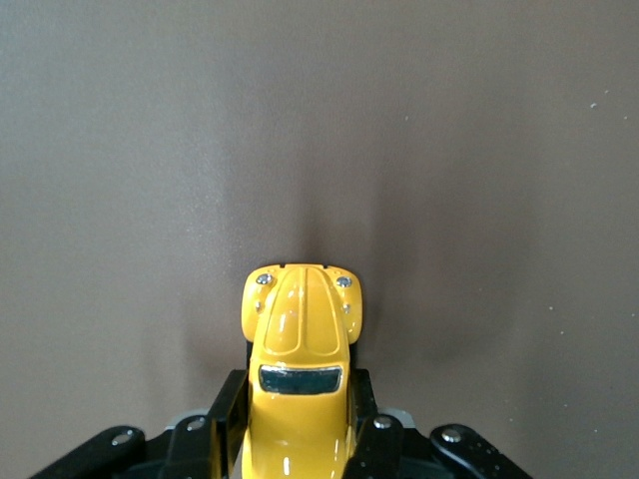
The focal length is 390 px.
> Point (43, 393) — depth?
Point (43, 393) lies at roughly 16.6 centimetres from the camera.
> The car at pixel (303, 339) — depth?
The car at pixel (303, 339) lies at roughly 14.0 centimetres from the camera.
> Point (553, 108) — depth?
Point (553, 108) lies at roughly 16.6 centimetres from the camera.
